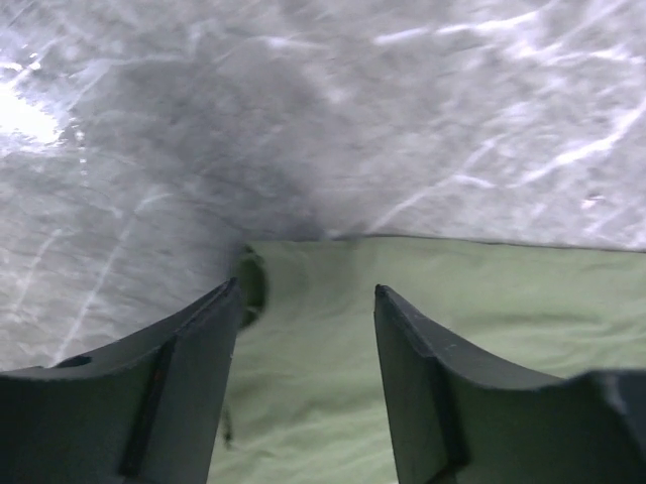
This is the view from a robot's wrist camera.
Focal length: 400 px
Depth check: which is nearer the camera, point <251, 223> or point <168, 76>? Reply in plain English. From the camera's viewpoint, the closer of point <251, 223> and point <168, 76> is point <168, 76>.
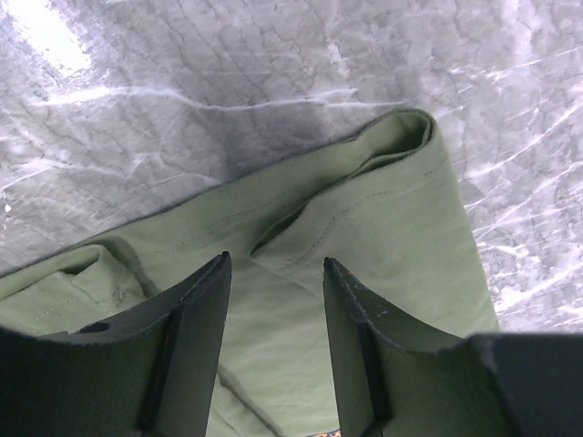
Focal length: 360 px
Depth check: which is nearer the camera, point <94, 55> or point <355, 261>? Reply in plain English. From the camera's viewpoint, the closer of point <94, 55> and point <355, 261> is point <94, 55>.
